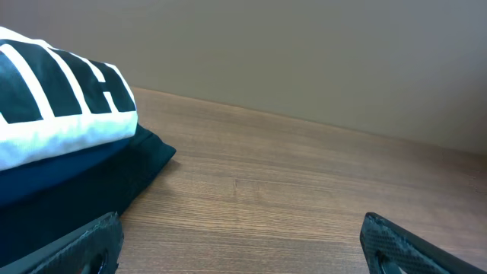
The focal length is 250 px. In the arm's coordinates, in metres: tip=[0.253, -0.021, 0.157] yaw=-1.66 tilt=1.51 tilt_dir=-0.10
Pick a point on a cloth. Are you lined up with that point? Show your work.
Cloth: at (41, 218)
Where the gripper would land if lowered straight down: below the picture
Offset right in the picture ≈ -0.135 m
Offset up in the picture ≈ 0.068 m
Picture right, in the arm's axes = (cos(yaw), sin(yaw)) = (cos(-1.66), sin(-1.66)) = (-0.089, -0.996)
Picture up, in the arm's axes = (-sin(yaw), cos(yaw)) = (0.996, -0.089)
Move = offset right · picture right + offset up · picture up = -0.135 · (-0.089, -0.996) + 0.068 · (0.996, -0.089) = (0.080, 0.128) m
New position = tip + move = (0.253, -0.021) + (0.080, 0.128) = (0.333, 0.107) m
Length of the move = √(0.080² + 0.128²) = 0.151 m
Lined up (within 0.02 m)? 0.151 ≥ 0.02, so no
